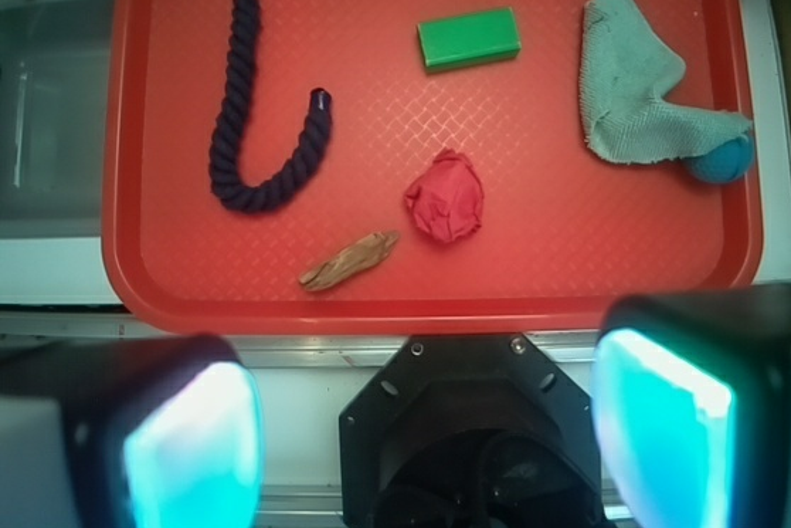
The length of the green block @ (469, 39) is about 6.1 centimeters.
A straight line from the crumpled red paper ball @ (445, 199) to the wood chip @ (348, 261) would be 6.9 centimeters long.
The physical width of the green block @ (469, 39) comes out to 3.1 centimeters.
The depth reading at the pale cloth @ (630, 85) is 29.0 centimeters.
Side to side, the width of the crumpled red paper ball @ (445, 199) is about 4.6 centimeters.
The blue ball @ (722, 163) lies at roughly 27.8 centimeters from the camera.
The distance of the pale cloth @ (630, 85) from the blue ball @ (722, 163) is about 7.3 centimeters.
